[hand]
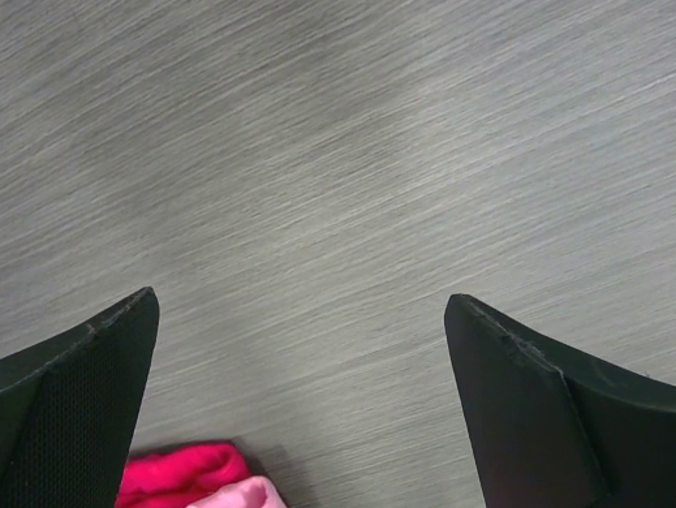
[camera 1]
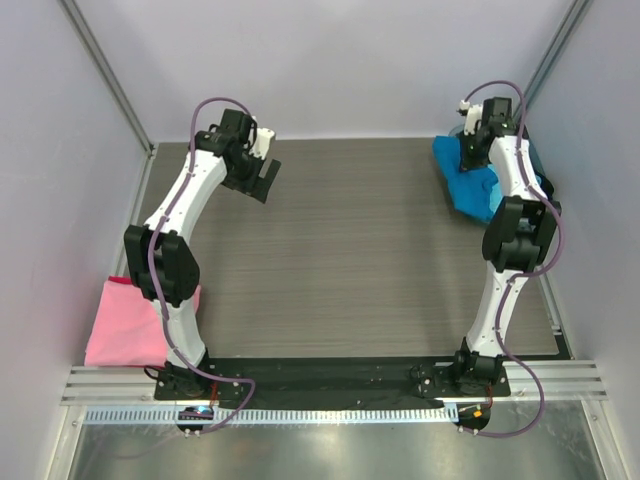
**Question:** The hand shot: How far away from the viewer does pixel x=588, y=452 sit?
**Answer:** about 3.1 inches

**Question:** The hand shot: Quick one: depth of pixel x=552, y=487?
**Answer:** about 3.5 inches

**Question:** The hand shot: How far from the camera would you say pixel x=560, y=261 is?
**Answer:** about 12.3 inches

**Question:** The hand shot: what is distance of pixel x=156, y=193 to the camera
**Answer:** about 11.9 inches

